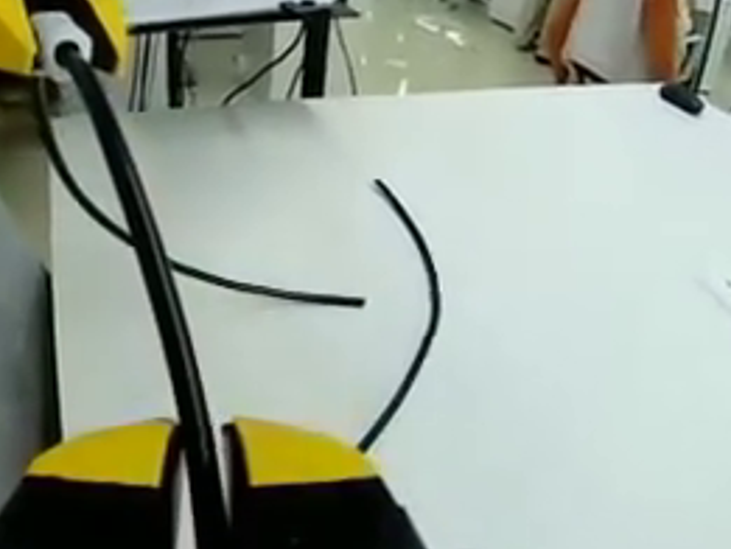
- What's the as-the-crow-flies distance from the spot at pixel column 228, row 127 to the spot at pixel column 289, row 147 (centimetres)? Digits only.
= 7.9
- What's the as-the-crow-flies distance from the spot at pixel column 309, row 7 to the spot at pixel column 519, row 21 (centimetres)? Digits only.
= 349.4
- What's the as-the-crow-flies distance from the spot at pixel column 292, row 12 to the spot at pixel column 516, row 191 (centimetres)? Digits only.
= 30.1
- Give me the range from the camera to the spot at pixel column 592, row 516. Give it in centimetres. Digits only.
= 32.5
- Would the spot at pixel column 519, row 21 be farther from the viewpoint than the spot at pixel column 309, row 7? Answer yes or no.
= yes
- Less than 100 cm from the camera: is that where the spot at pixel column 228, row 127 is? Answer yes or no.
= yes
